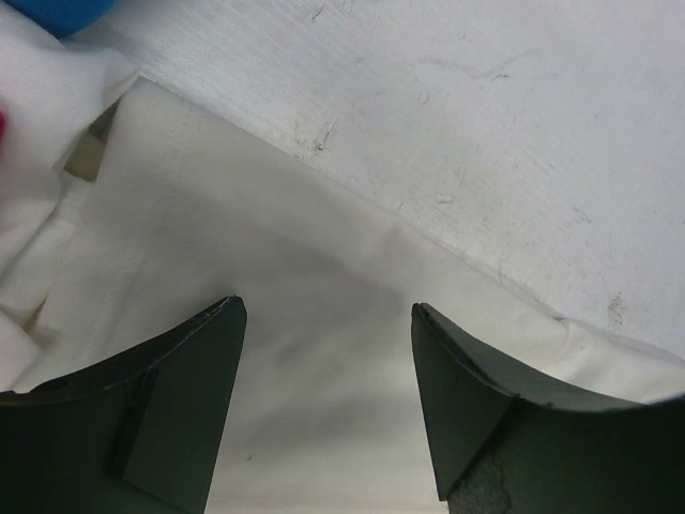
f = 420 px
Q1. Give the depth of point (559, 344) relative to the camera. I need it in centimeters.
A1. Around 21.4 cm

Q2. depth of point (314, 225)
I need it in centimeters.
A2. Around 16.0 cm

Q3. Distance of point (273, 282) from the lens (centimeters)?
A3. Around 15.8 cm

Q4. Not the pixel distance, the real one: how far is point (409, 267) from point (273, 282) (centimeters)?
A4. Around 5.8 cm

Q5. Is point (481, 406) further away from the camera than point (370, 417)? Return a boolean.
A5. False

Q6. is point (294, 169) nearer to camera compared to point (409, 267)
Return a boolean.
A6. True

